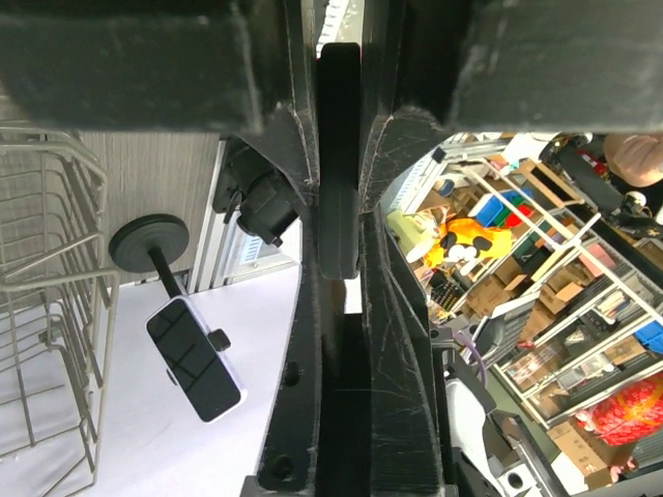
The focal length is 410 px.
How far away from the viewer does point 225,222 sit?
24.7 inches
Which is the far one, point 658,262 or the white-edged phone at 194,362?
Point 658,262
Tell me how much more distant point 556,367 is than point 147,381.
116.3 inches
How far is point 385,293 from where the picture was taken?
6.0 inches
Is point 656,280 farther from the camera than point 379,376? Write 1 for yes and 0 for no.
1
